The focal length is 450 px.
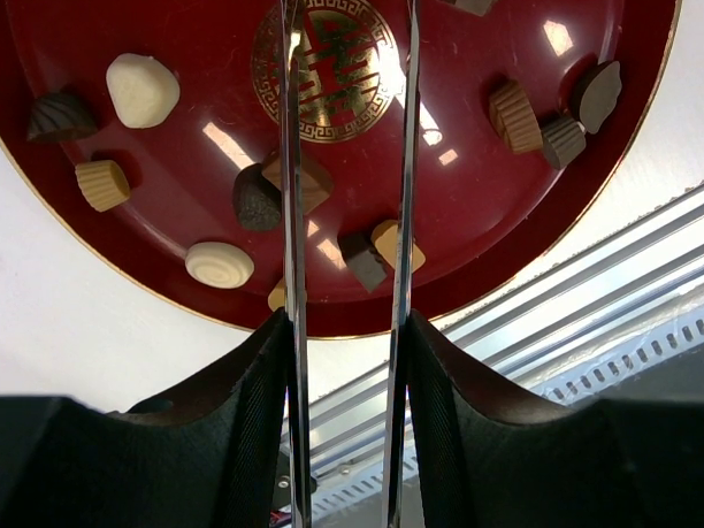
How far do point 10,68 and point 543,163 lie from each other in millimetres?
263

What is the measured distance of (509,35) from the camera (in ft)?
0.69

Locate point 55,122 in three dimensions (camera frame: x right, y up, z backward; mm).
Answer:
(-133, 64, -203)

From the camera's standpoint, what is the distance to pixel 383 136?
0.23 metres

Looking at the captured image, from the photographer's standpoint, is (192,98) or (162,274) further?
(162,274)

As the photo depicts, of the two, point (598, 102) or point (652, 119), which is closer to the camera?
point (598, 102)

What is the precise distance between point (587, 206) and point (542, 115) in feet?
0.17

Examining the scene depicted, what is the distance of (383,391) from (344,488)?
13.6 cm

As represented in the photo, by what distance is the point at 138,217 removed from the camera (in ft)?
0.84

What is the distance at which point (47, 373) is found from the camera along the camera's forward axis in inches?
12.81

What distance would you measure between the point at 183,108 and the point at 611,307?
0.30 metres

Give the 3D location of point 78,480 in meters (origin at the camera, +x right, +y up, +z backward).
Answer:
(-0.022, -0.017, -0.036)

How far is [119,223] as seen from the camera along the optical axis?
0.25 metres

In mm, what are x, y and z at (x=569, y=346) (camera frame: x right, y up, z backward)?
(159, -61, -326)

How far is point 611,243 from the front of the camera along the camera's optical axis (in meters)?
0.28

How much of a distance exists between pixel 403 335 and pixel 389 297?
153 millimetres

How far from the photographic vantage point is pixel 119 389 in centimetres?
33.7

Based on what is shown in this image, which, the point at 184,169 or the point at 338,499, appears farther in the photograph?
the point at 338,499

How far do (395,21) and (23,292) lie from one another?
0.27 meters

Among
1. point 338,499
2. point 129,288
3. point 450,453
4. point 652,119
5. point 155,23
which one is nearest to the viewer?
point 450,453

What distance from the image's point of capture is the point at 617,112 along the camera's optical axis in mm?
216

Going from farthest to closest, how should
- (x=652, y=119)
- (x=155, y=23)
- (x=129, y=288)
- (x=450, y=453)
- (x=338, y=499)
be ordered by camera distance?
(x=338, y=499) > (x=129, y=288) > (x=652, y=119) > (x=155, y=23) > (x=450, y=453)

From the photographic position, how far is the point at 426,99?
224 millimetres
